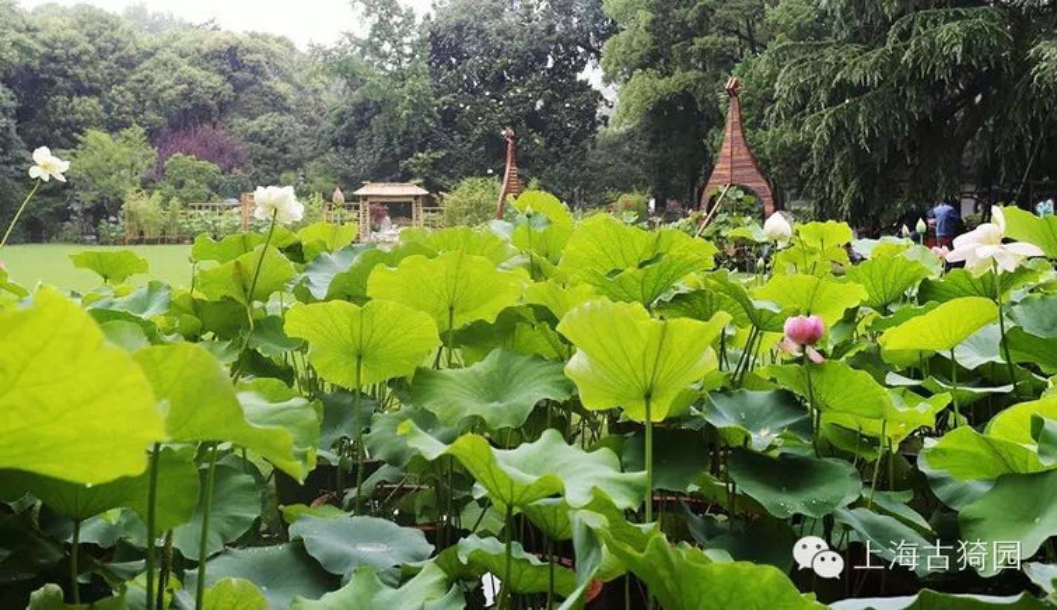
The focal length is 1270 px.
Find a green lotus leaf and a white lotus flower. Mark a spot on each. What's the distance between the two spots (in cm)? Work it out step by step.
Green lotus leaf: pixel (535, 467), depth ≈ 254.7 cm
White lotus flower: pixel (990, 248), depth ≈ 271.1 cm
Difference across the image ≈ 106.8 cm
Depth difference = 271.1 - 254.7 = 16.4 cm
Straight-line distance = sqrt(difference across the image^2 + depth difference^2) = sqrt(106.8^2 + 16.4^2) = 108.1 cm
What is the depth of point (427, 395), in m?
2.648
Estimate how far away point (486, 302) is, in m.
2.709
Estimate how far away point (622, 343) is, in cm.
255.1
